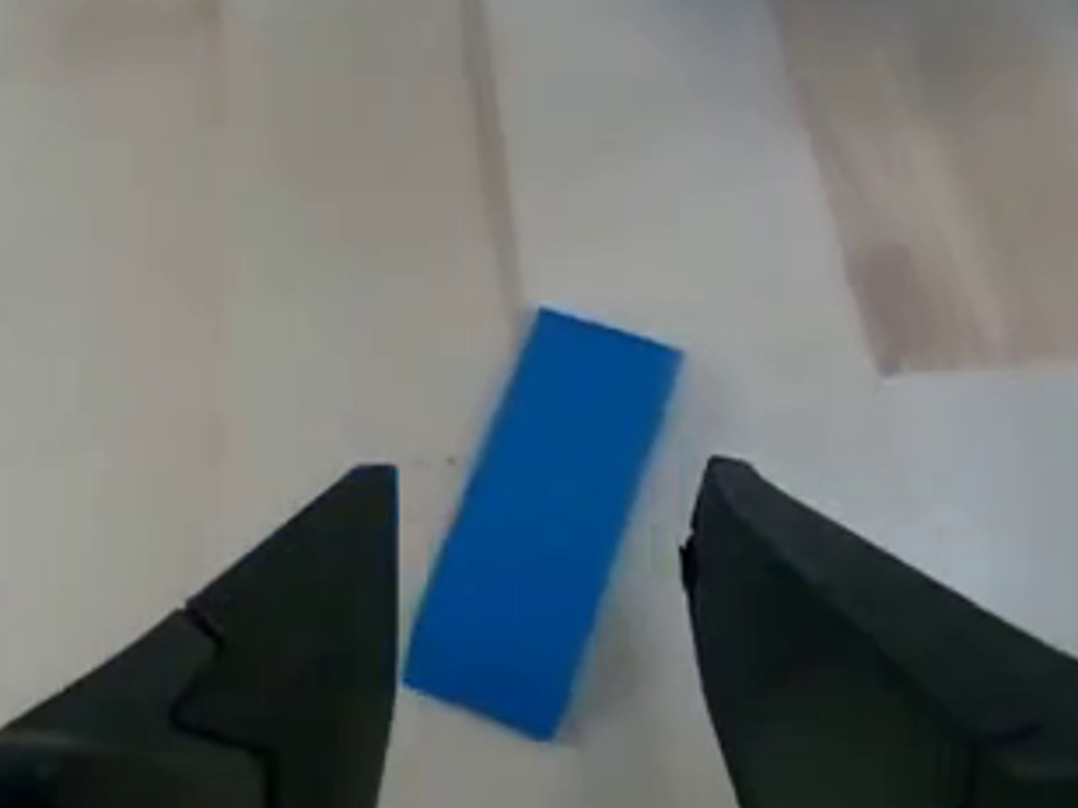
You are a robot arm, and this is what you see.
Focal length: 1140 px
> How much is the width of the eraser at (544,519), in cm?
2.0cm
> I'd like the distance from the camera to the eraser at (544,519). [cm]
13.7cm
